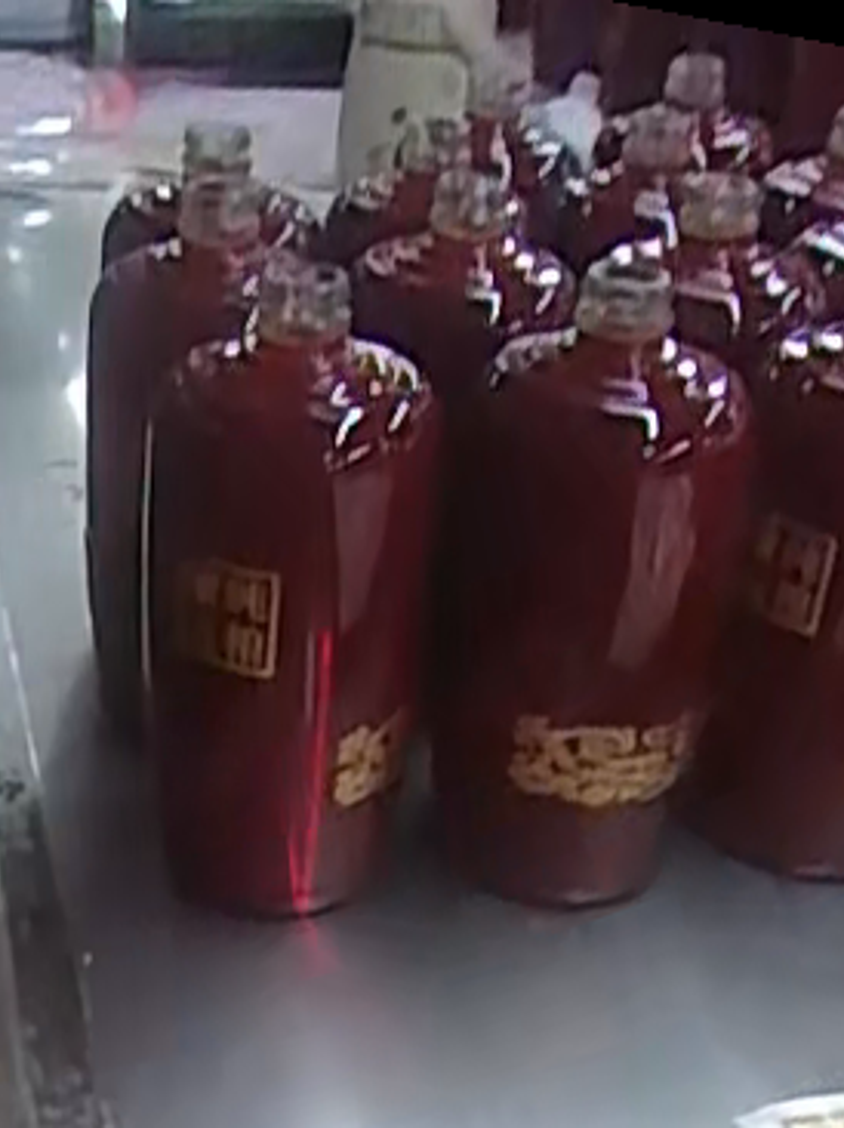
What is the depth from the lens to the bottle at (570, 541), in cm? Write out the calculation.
Edges: (641, 254), (511, 898)
Actual size across the view ≈ 19.8 cm
Size in pixels = √((641 − 511)² + (898 − 254)²) = 657 px
Focal length ≈ 1750 px
Distance = focal length × actual size / size in pixels = 1750 × 19.8 / 657 = 52.7 cm
